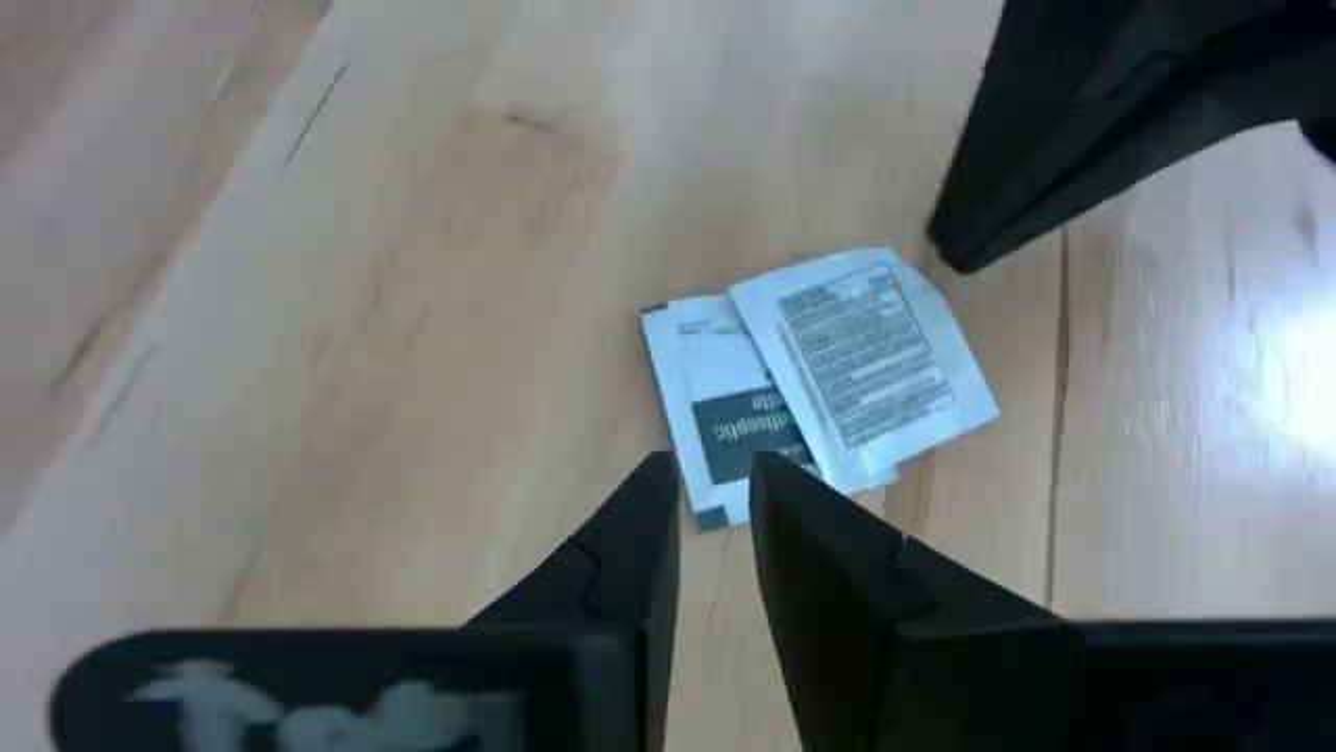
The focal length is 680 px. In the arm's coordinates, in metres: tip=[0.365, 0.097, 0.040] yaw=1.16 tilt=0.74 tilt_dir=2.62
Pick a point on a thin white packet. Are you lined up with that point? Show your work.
Thin white packet: at (731, 418)
Where the gripper would land, going straight down: (690, 536)
Gap right in the picture ≈ 0.010 m
Gap up in the picture ≈ 0.027 m
Picture right, in the arm's axes = (cos(yaw), sin(yaw)) = (cos(1.16), sin(1.16)) = (0.399, 0.917)
Picture up, in the arm's axes = (-sin(yaw), cos(yaw)) = (-0.917, 0.399)
Move = gap right * picture right + gap up * picture up = 0.010 * (0.399, 0.917) + 0.027 * (-0.917, 0.399) = (-0.021, 0.020) m
Target = tip + move = (0.365, 0.097) + (-0.021, 0.020) = (0.344, 0.117) m
Length of the move = sqrt((-0.021)^2 + 0.020^2) = 0.029 m
Lined up (within 0.02 m)? 0.029 >= 0.02, so no
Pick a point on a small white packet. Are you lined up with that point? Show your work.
Small white packet: at (850, 322)
Where the gripper would land, going straight down: (690, 536)
Gap right in the picture ≈ 0.043 m
Gap up in the picture ≈ 0.055 m
Picture right, in the arm's axes = (cos(yaw), sin(yaw)) = (cos(1.16), sin(1.16)) = (0.399, 0.917)
Picture up, in the arm's axes = (-sin(yaw), cos(yaw)) = (-0.917, 0.399)
Move = gap right * picture right + gap up * picture up = 0.043 * (0.399, 0.917) + 0.055 * (-0.917, 0.399) = (-0.033, 0.061) m
Target = tip + move = (0.365, 0.097) + (-0.033, 0.061) = (0.332, 0.158) m
Length of the move = sqrt((-0.033)^2 + 0.061^2) = 0.069 m
Lined up (within 0.02 m)? 0.069 >= 0.02, so no
